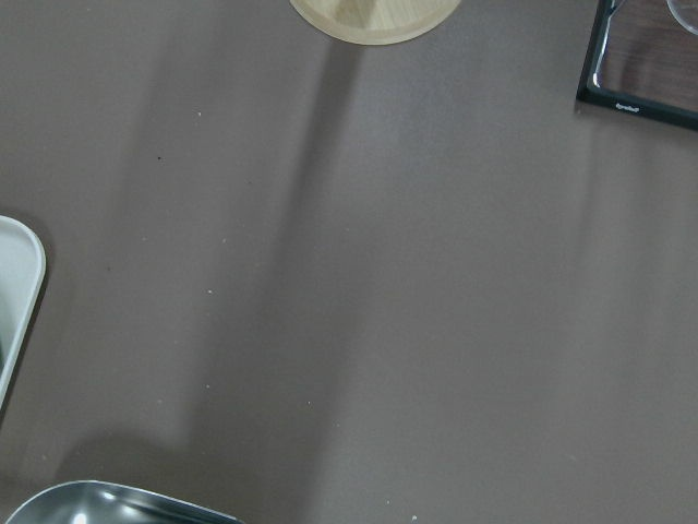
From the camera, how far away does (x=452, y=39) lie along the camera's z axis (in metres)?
0.370

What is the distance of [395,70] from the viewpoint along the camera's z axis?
1.207 feet

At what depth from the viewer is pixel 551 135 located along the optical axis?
358 mm

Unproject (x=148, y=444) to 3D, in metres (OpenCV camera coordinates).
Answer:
(-0.135, 0.124, 0.339)

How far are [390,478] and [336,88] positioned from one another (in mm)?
273

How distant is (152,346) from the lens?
1.140 feet

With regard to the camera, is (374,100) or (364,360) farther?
(374,100)

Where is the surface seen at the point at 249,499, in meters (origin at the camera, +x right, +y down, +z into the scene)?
(-0.067, 0.157, 0.332)

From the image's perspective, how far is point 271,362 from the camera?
13.52 inches

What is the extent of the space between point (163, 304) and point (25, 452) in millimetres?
135

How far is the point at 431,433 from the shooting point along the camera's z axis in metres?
0.334

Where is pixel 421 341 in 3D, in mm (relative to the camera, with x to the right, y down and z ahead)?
(48, 55, 342)

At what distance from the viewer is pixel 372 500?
33.0 centimetres

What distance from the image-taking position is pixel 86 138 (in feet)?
1.209

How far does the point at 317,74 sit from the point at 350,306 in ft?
0.559

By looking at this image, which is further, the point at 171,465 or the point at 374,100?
the point at 374,100

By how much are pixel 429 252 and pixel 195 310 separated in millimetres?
167

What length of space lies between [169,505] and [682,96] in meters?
0.440

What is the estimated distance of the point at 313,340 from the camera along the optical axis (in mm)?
344

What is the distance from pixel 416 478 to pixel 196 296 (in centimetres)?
19.2
